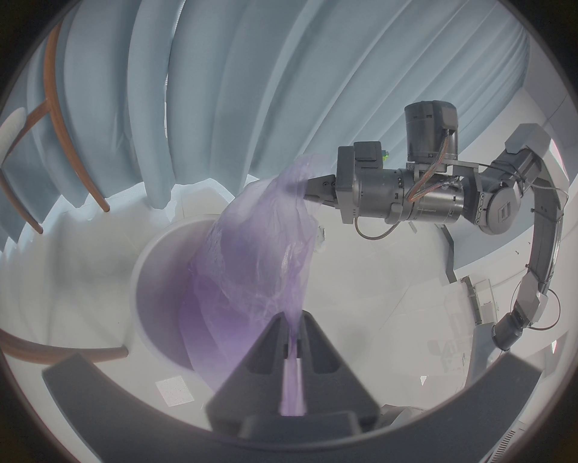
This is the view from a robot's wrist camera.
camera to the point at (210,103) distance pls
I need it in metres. The point at (210,103) appears at a camera distance of 0.274 metres.
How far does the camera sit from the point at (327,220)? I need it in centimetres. The point at (327,220) is at a depth of 69.9 centimetres.
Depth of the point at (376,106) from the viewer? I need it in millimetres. The point at (376,106) is at a depth of 396 millimetres.
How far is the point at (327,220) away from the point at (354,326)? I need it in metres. Measured point to point, the point at (327,220) and the point at (354,326) are 0.455 metres apart.
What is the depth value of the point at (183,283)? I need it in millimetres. The distance from the camera to the point at (183,283) is 263 millimetres.
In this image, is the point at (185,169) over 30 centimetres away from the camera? yep
